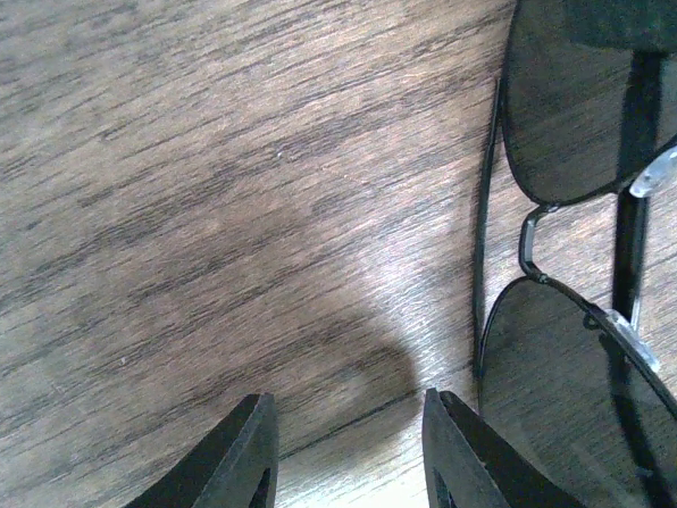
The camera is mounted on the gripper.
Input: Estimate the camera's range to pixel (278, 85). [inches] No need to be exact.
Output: 3 inches.
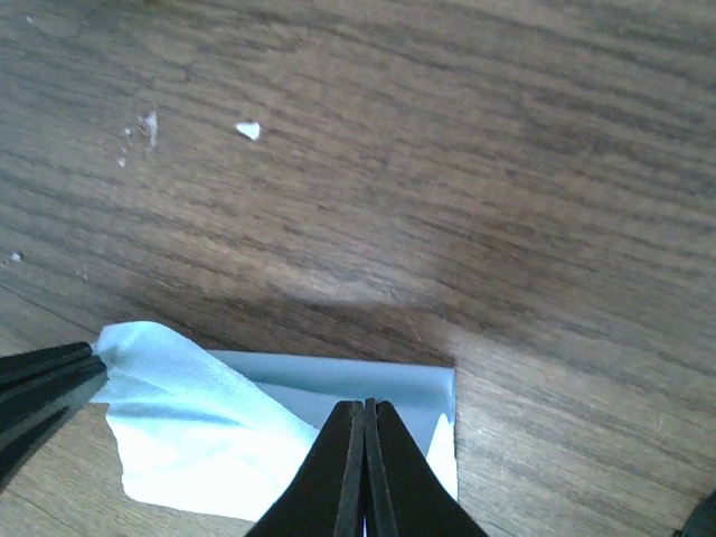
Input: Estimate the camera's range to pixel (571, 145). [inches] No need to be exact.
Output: 4 inches.
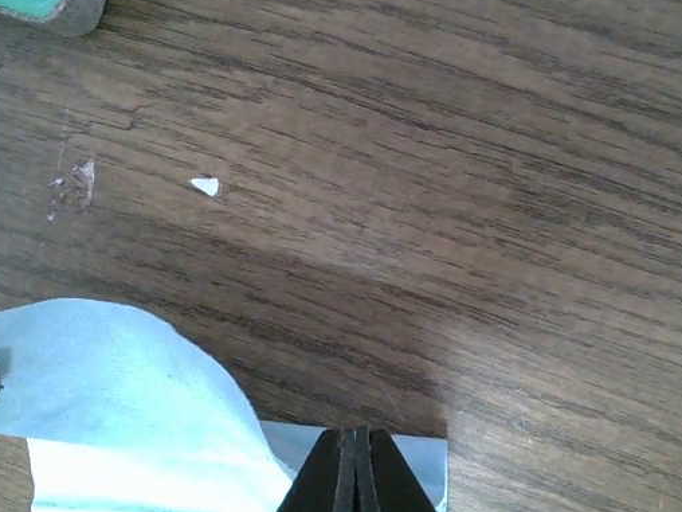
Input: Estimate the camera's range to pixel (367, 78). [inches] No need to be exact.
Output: 5 inches.
